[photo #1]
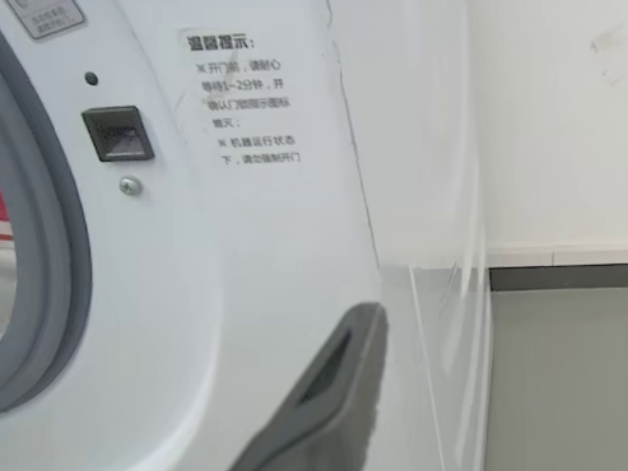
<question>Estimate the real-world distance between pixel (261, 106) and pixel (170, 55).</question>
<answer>3.3 cm</answer>
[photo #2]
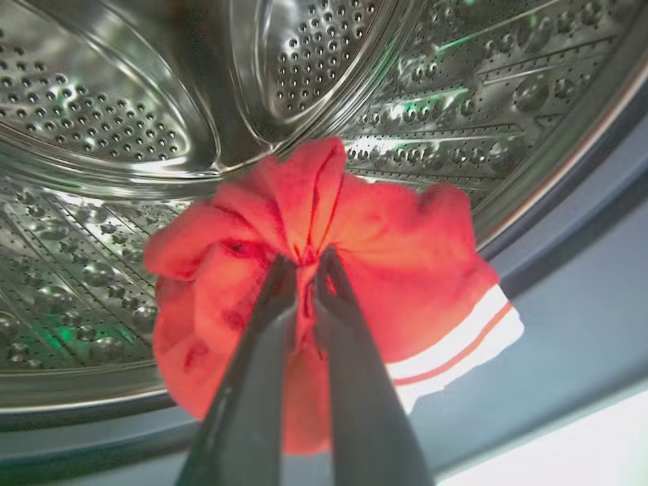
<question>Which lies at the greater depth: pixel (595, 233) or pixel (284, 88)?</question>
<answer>Pixel (284, 88) is the more distant one.</answer>
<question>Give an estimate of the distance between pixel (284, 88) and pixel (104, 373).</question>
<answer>I'd say 34.0 cm.</answer>
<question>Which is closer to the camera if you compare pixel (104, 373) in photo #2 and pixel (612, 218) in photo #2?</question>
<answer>It's pixel (612, 218) in photo #2.</answer>
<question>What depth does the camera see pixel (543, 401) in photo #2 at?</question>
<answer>Around 16.2 cm.</answer>
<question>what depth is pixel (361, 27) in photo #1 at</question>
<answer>25.4 cm from the camera.</answer>
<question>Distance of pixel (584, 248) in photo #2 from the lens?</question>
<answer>Its depth is about 15.8 cm.</answer>
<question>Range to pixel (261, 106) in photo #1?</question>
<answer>Roughly 23.9 cm.</answer>
